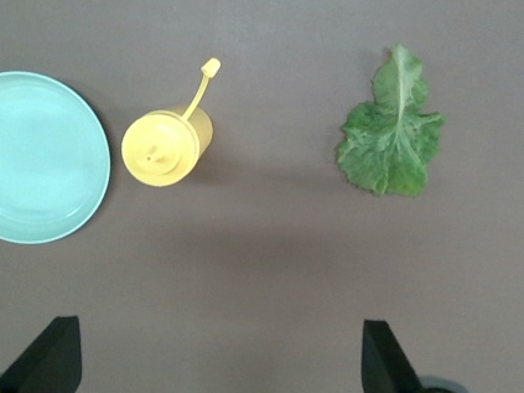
> If the image were rotated 180 degrees, which side would the yellow bottle located at (162, 145) be on, left or right?
right
> Suppose a half-photo thumbnail must include the leaf. Which half, left or right, should it show?
right
> One person says the yellow bottle located at (162, 145) is left of the leaf in the camera view; another says right. Which word did the mistaken person use: left or right?
right
